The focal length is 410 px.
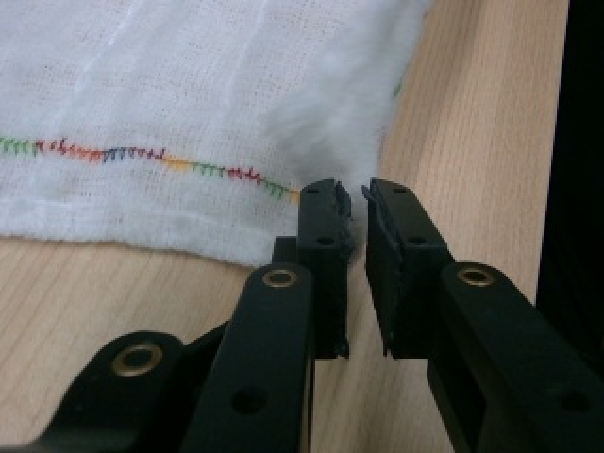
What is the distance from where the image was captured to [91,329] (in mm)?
118

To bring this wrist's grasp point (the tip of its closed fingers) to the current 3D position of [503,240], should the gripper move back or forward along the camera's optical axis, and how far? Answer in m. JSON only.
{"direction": "forward", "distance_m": 0.021}

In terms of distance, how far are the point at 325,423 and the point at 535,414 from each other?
74 mm

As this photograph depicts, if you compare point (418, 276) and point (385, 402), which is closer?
point (418, 276)

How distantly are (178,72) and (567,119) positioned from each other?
0.536 ft

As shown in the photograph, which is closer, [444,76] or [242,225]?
[242,225]

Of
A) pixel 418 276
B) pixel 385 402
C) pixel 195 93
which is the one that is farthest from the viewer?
pixel 195 93

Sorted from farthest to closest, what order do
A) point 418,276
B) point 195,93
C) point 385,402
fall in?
point 195,93 → point 385,402 → point 418,276

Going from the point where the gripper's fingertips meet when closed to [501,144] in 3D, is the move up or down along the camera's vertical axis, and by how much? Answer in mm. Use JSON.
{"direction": "up", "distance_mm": 24}

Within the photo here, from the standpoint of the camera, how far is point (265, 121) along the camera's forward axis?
130 millimetres

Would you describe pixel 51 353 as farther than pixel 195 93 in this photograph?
No

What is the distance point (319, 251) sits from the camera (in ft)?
0.26

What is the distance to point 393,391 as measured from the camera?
11.3 centimetres

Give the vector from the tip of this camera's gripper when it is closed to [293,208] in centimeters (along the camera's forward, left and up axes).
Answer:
(1.4, 1.3, 0.1)

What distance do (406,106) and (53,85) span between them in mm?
123

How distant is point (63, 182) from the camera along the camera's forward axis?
5.25 inches

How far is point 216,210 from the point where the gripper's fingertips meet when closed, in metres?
0.04

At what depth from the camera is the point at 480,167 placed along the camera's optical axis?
0.449 feet

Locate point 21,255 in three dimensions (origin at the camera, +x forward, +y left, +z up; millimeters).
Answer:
(125, 83, -9)

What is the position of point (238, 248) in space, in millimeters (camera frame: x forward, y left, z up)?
(127, 19, -7)

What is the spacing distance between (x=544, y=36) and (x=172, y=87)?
145mm

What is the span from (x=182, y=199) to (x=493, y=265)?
0.329 feet

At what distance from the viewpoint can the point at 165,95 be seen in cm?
14.3

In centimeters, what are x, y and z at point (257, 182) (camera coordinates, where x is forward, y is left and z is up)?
(12.8, 1.3, 1.4)

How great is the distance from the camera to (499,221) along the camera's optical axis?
13.0cm

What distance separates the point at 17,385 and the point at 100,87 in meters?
0.10

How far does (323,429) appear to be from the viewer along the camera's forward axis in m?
0.11
